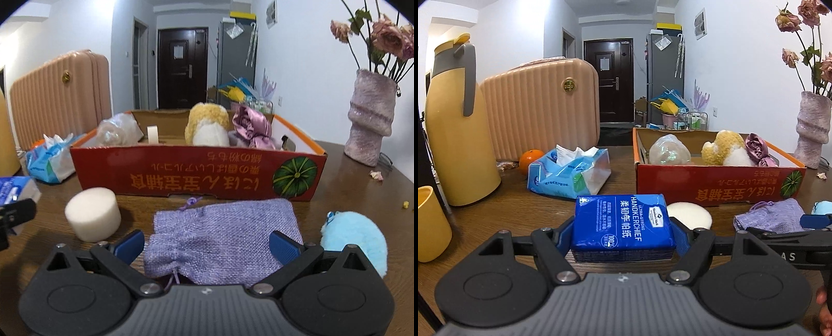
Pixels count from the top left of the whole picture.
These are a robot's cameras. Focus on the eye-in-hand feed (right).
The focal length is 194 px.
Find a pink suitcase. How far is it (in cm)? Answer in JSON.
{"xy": [542, 106], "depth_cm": 37.7}
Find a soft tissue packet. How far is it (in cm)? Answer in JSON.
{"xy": [571, 173], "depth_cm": 30.1}
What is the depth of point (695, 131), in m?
0.450
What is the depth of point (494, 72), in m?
2.137
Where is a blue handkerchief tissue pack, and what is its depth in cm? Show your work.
Pixel: (622, 227)
Opposite edges: (572, 229), (670, 227)
Span in the image = √((670 - 572)² + (229 - 227)²) = 98 px
Actual span ≈ 6.8 cm
Distance from the camera = focal length × actual span / span in the image = 194 × 6.8 / 98 = 13.5 cm
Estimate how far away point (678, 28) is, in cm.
235.6
